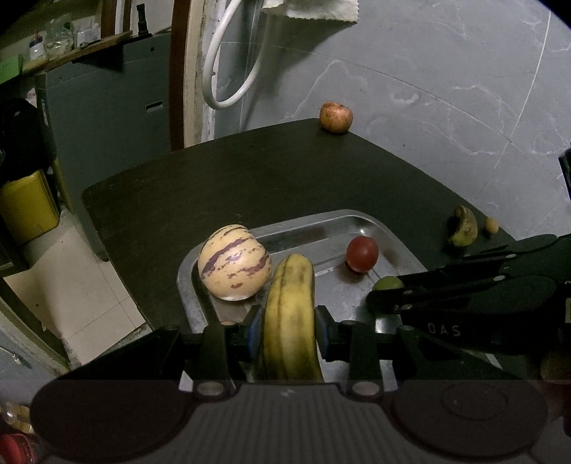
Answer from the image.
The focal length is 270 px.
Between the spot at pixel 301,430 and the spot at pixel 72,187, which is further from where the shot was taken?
the spot at pixel 72,187
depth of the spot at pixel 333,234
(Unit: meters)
about 0.259 m
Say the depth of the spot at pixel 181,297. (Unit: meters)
about 0.170 m
